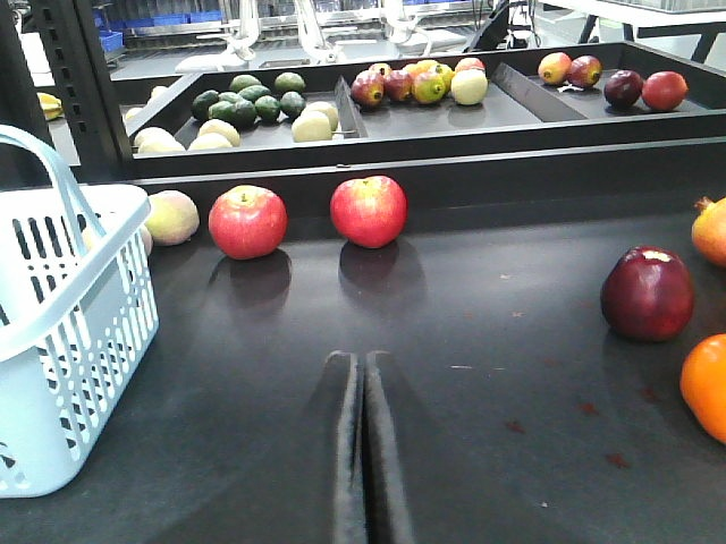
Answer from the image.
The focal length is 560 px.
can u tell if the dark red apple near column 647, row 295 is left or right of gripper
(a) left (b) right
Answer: (b)
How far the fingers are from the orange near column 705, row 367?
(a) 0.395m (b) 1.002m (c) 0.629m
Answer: (a)
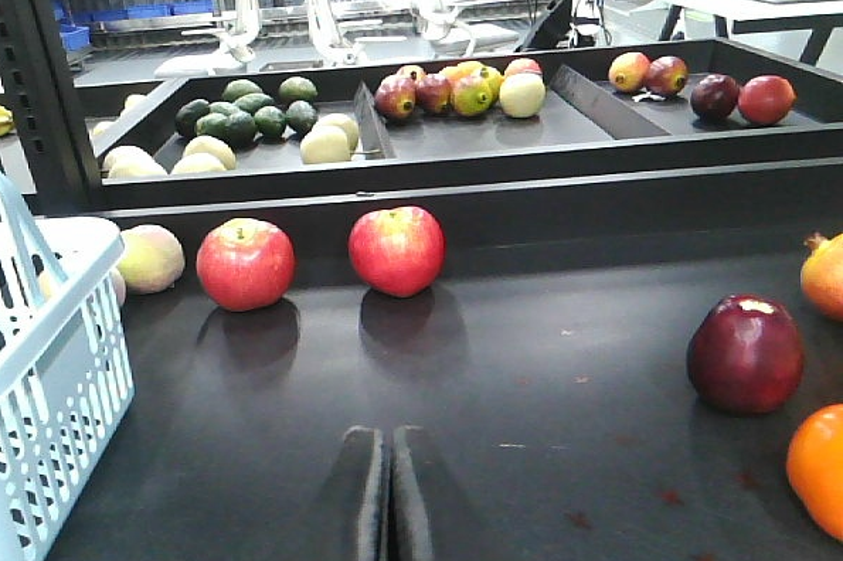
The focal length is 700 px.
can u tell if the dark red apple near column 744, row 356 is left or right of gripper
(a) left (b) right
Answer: (b)
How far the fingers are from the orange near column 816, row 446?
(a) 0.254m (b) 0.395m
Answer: (b)
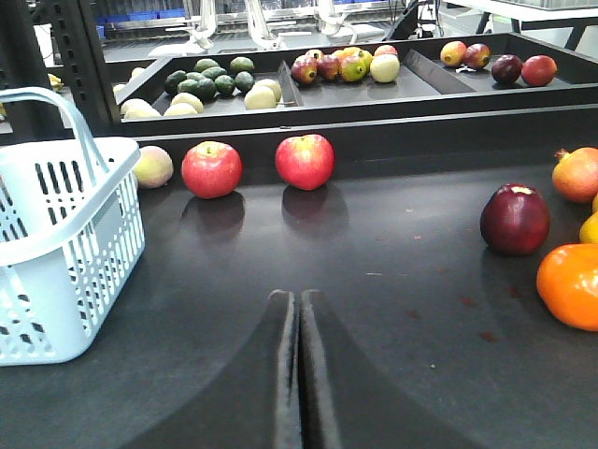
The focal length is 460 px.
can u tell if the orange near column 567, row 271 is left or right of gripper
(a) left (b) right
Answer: (b)
